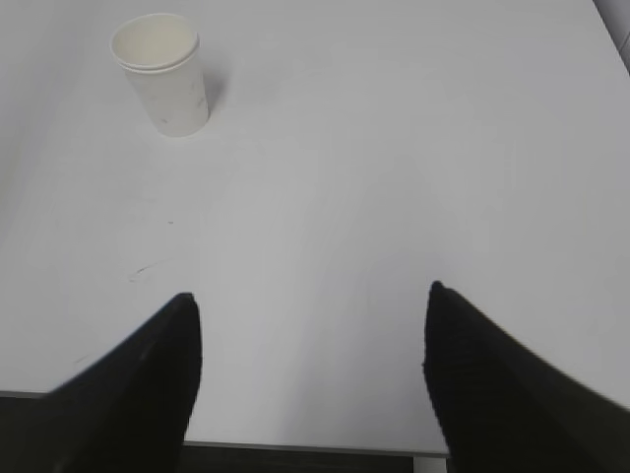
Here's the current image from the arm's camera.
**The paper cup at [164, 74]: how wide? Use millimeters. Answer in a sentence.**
The true width of the paper cup at [164, 74] is 62 mm.

